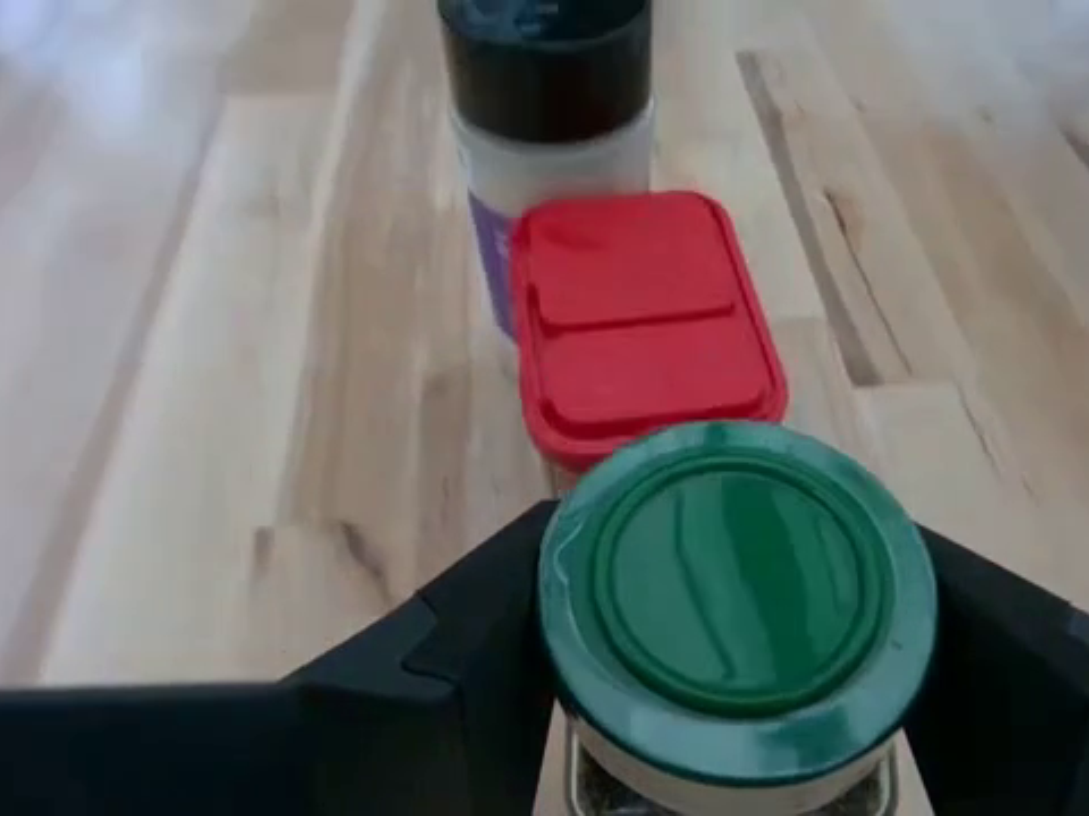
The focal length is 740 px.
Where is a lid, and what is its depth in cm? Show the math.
Location: (645, 347)
Edge pixels: (520, 348), (751, 289)
Size in the image = √((751 - 520)² + (348 - 289)²) = 238 px
Physical size ≈ 4.7 cm
Distance = focal length × physical size / size in the image = 740 × 4.7 / 238 = 14.6 cm
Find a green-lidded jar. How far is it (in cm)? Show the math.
Location: (736, 585)
Edge pixels: (541, 618), (935, 618)
Size in the image = 935 - 541 = 394 px
Physical size ≈ 4.2 cm
Distance = focal length × physical size / size in the image = 740 × 4.2 / 394 = 7.9 cm
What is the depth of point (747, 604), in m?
0.079
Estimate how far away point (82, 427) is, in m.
0.217
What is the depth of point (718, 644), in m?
0.076
